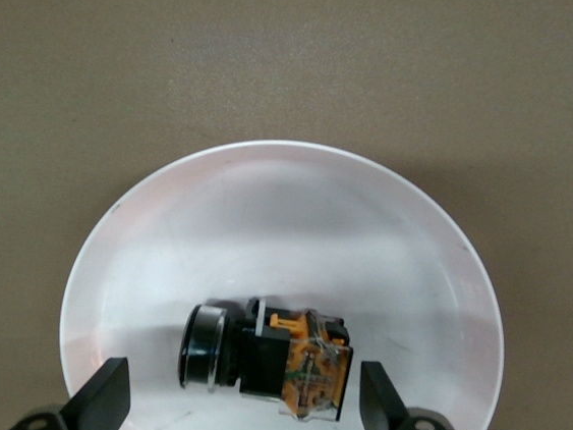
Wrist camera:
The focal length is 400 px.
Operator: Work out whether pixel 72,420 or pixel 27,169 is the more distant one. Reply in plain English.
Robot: Between pixel 72,420 and pixel 27,169, the one lying at greater depth is pixel 27,169.
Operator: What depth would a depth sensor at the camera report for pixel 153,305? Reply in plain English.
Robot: From the viewpoint of this photo, pixel 153,305 is 0.178 m away.
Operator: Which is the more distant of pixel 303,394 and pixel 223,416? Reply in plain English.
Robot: Comparing pixel 303,394 with pixel 223,416, the object at greater depth is pixel 223,416.
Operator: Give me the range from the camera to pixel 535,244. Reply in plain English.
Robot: Looking through the camera, pixel 535,244 is about 0.169 m away.
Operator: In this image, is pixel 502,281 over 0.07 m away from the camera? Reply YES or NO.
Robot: YES
